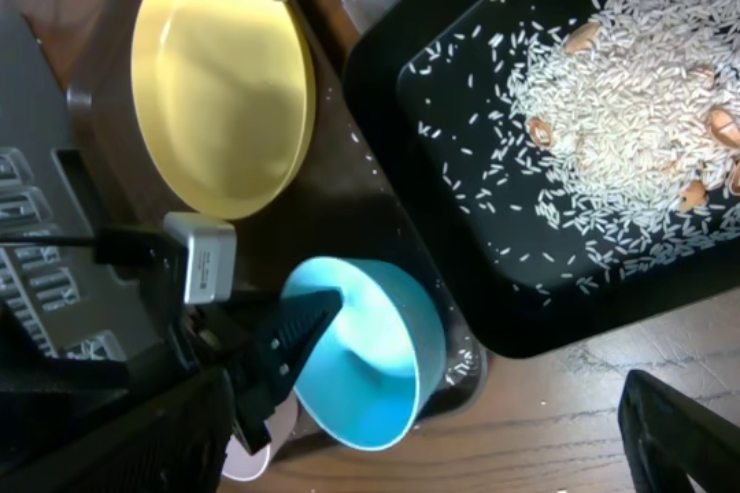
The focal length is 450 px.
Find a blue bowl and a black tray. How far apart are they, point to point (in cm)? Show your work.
Blue bowl: pixel (377, 358), depth ≈ 32.2 cm
Black tray: pixel (439, 206), depth ≈ 26.4 cm
Difference in the image plane ≈ 11.3 cm
Depth difference = 32.2 - 26.4 = 5.8 cm
Straight-line distance = √(difference in the image plane² + depth difference²) = √(11.3² + 5.8²) = 12.7 cm
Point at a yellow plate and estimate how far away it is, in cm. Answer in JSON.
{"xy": [226, 103], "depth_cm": 33.3}
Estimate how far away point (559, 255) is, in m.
0.24
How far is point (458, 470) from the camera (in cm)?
31.5
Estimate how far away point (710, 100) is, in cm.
19.4
